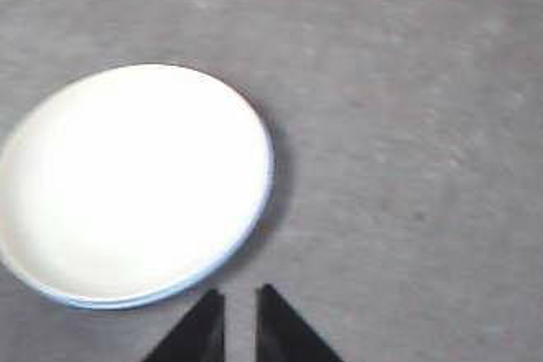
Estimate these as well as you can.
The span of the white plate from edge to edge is 202 millimetres.
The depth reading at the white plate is 549 millimetres.
